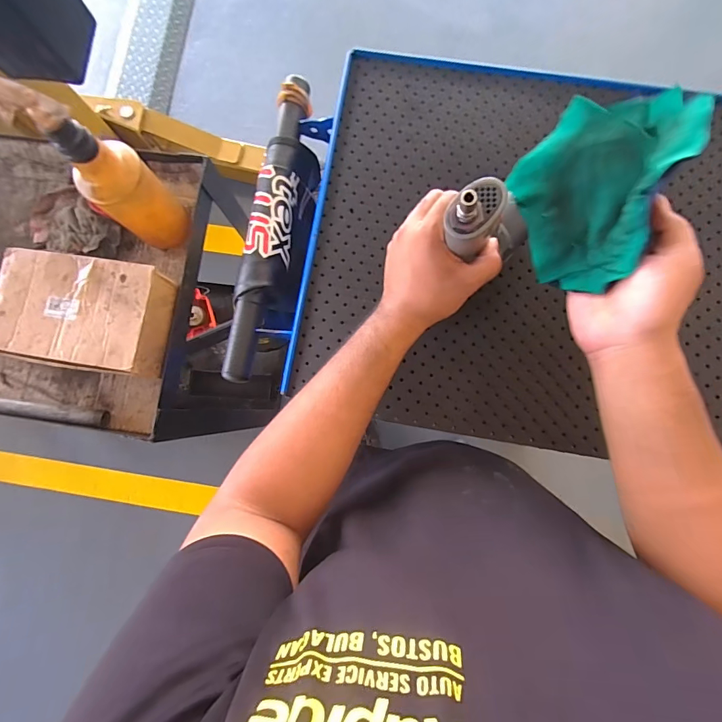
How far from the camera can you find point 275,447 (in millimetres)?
340

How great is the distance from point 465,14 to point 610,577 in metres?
2.115

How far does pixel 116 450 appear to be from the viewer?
144.0cm

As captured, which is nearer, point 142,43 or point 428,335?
point 428,335

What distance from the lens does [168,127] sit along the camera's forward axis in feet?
4.608

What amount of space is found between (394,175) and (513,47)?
1741 millimetres

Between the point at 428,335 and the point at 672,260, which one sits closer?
the point at 672,260

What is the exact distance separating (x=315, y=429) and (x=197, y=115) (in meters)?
1.751

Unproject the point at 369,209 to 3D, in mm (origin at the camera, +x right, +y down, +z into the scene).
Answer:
(10, -188, 497)

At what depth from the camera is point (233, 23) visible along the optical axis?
168.7 cm

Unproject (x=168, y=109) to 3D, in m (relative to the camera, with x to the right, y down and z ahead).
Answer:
(-0.766, -0.998, 1.589)

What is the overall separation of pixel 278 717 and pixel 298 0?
230.9cm

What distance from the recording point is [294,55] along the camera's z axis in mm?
1709

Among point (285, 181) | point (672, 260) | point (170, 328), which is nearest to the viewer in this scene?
point (672, 260)

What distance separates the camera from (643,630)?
0.208 m

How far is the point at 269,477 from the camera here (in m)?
0.328

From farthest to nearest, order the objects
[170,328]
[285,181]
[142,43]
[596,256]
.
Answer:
[142,43] → [170,328] → [285,181] → [596,256]

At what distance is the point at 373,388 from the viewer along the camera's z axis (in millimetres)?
369

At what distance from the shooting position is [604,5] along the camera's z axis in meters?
1.667

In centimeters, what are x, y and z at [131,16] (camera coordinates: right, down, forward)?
(-96.8, -145.3, 168.7)

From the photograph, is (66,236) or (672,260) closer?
(672,260)

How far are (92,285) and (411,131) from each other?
1.614 feet

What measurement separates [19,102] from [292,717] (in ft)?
1.808
